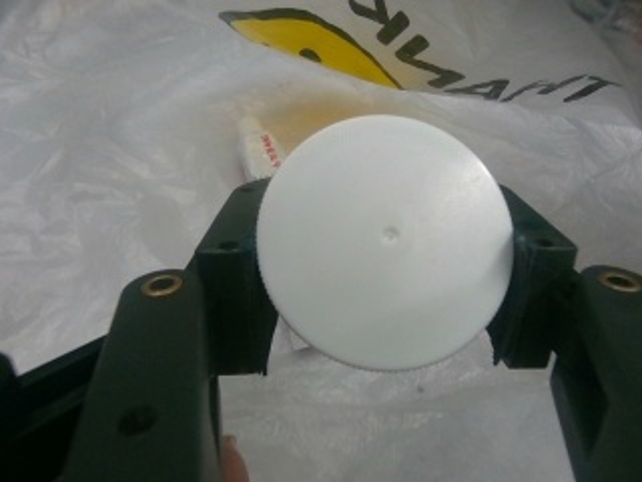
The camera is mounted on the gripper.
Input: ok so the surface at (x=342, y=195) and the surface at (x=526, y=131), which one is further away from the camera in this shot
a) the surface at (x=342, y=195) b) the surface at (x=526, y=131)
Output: b) the surface at (x=526, y=131)
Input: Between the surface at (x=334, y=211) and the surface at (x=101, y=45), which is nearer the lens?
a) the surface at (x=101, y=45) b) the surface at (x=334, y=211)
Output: b) the surface at (x=334, y=211)
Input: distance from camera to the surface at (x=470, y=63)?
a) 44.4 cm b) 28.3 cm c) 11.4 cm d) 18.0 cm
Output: d) 18.0 cm
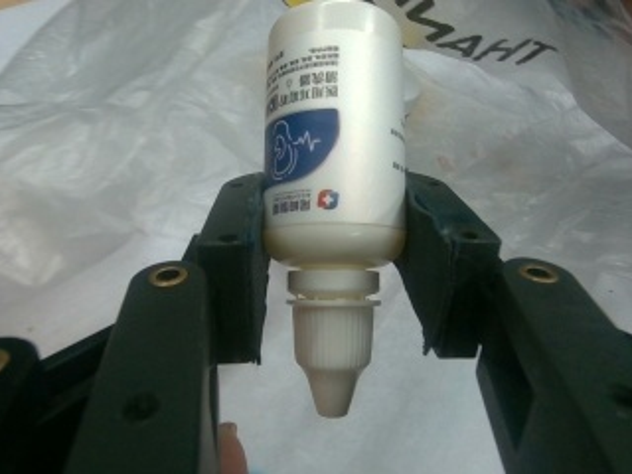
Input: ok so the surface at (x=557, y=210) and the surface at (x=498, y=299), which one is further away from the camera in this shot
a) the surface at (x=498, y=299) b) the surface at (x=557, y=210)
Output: b) the surface at (x=557, y=210)
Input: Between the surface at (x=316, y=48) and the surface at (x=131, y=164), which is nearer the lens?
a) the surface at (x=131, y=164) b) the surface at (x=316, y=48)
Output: b) the surface at (x=316, y=48)
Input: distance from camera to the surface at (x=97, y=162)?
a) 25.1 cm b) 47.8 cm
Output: a) 25.1 cm
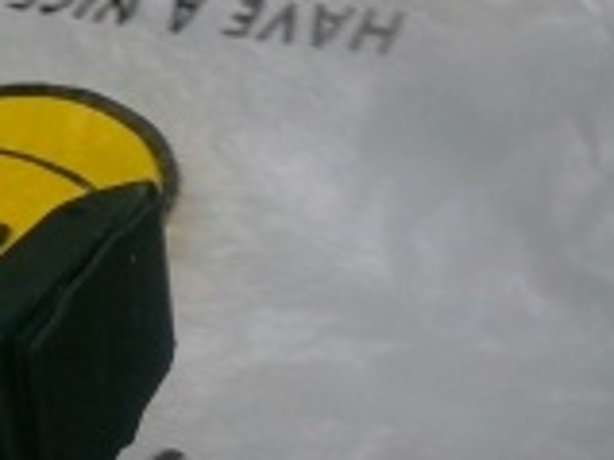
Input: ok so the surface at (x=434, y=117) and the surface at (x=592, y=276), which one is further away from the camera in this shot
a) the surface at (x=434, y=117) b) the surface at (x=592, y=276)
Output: a) the surface at (x=434, y=117)
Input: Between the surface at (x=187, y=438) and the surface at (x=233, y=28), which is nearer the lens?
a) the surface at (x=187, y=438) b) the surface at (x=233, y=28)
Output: a) the surface at (x=187, y=438)
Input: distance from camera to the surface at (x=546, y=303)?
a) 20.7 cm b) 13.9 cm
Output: a) 20.7 cm
